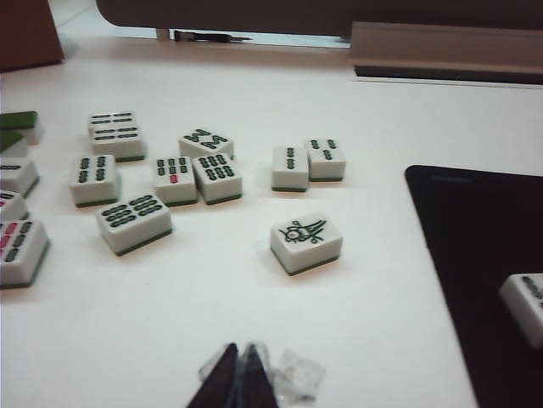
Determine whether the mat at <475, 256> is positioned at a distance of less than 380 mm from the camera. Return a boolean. True
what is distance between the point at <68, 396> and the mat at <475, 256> ~276 mm
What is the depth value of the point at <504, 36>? ~636 mm
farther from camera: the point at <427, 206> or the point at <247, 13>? The point at <247, 13>
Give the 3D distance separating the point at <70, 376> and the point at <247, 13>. ~609 mm
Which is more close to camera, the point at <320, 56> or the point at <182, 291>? The point at <182, 291>
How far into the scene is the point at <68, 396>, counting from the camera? ~195 mm
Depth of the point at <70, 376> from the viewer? ~204 mm
